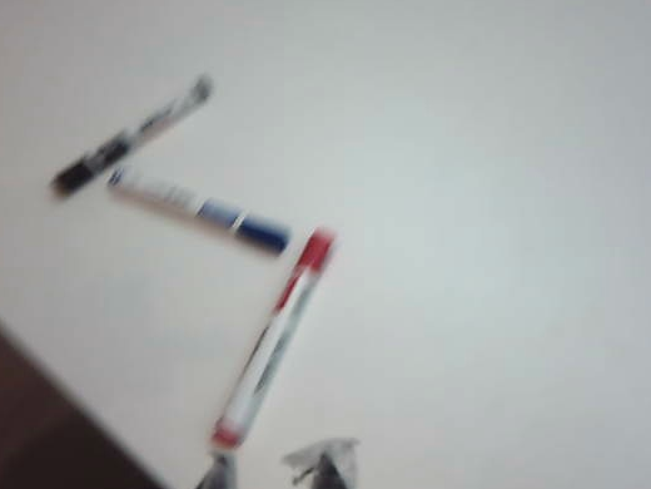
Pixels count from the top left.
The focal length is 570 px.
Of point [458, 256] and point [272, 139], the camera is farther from point [272, 139].
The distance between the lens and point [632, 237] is 35.6 cm.
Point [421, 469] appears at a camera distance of 30.0 cm.
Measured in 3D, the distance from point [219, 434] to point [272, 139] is 22.0 cm.
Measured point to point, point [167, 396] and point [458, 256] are 19.8 cm apart.
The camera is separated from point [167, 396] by 33.8 cm.
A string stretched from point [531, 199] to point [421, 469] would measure 18.9 cm.
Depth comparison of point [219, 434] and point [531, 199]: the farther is point [531, 199].
